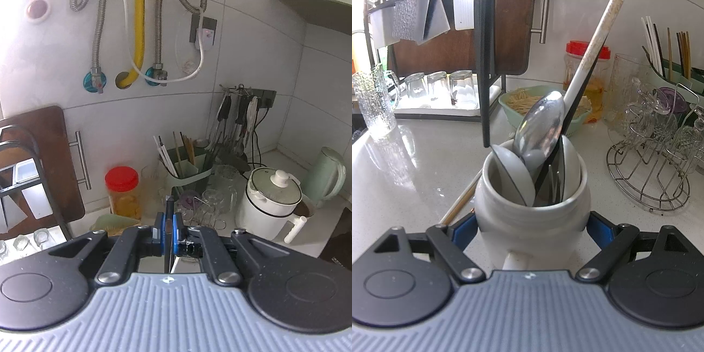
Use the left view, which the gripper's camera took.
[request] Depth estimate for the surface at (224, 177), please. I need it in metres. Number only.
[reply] 0.599
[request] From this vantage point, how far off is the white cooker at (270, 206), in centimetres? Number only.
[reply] 50.3
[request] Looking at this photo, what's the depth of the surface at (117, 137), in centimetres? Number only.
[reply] 53.1
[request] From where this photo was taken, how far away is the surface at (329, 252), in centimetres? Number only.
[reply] 54.5
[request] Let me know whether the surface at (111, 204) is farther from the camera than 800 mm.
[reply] nope
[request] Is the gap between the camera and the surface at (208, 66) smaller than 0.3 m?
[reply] nope
